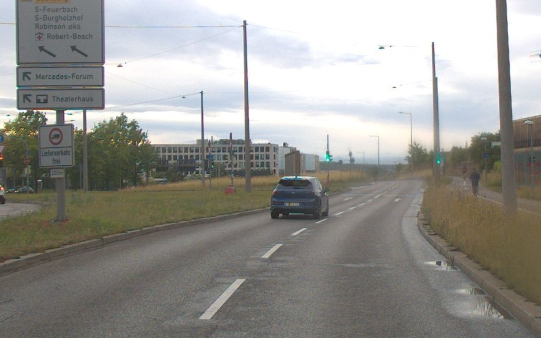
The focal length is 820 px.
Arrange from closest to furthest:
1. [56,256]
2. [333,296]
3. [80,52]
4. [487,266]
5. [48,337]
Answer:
1. [48,337]
2. [333,296]
3. [487,266]
4. [56,256]
5. [80,52]

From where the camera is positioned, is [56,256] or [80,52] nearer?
[56,256]

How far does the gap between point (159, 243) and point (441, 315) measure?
29.0ft

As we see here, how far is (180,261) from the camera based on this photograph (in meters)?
13.0

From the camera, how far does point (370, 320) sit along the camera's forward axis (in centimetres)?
812

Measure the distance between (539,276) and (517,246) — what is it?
3298 millimetres

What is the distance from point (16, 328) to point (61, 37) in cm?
1362

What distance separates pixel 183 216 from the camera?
23987mm

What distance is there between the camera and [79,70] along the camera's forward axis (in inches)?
800

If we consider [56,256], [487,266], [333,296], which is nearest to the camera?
[333,296]

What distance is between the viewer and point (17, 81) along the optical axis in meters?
19.9

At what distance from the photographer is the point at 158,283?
1063cm

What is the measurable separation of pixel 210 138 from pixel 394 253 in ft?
212

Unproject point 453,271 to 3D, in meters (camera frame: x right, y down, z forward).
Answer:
(2.72, 1.45, 12.00)

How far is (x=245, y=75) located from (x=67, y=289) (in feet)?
162

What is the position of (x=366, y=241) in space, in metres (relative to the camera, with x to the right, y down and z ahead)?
(2.00, 1.44, 16.81)

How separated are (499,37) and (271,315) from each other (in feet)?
53.2

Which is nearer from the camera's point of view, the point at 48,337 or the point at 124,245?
the point at 48,337

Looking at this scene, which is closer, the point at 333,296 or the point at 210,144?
the point at 333,296

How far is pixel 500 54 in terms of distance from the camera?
2242 cm

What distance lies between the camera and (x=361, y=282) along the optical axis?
422 inches

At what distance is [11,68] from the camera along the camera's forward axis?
20.2 m

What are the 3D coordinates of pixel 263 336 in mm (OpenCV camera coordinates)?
(-58, 1427, 7339)
